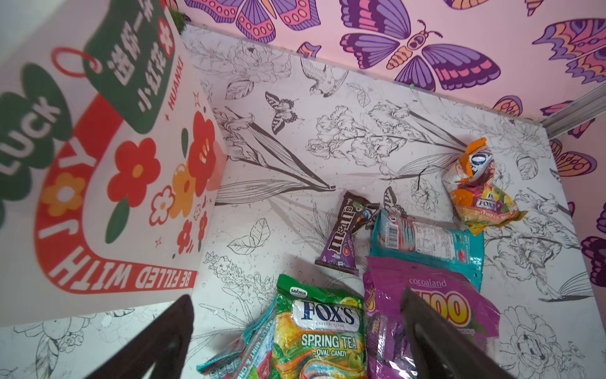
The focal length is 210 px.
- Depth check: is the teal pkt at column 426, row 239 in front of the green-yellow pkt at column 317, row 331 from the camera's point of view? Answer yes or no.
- no
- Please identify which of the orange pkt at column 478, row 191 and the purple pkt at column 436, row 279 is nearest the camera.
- the purple pkt
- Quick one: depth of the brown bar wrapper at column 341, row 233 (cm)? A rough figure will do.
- 31 centimeters
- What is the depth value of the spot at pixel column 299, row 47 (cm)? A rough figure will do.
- 50 centimeters
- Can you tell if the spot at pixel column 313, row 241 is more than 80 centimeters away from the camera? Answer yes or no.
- no
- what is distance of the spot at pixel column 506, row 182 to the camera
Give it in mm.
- 421 millimeters
